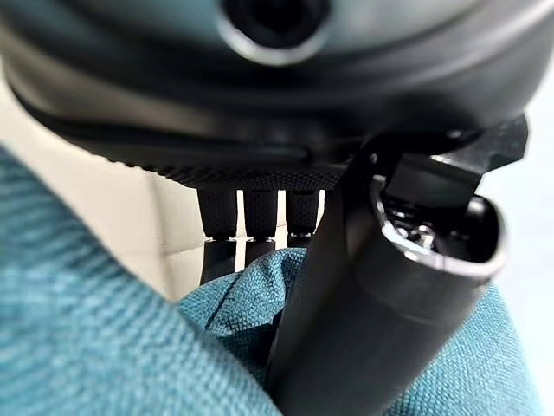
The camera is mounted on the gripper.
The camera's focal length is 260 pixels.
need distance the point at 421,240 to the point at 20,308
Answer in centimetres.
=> 7.9 centimetres.
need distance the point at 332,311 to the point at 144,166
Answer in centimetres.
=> 6.3 centimetres.
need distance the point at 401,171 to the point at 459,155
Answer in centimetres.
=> 1.3 centimetres.
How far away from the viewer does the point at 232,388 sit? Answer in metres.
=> 0.063 metres.
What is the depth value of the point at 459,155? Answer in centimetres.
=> 6.2 centimetres.
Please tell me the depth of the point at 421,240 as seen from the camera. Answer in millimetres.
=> 62 millimetres.
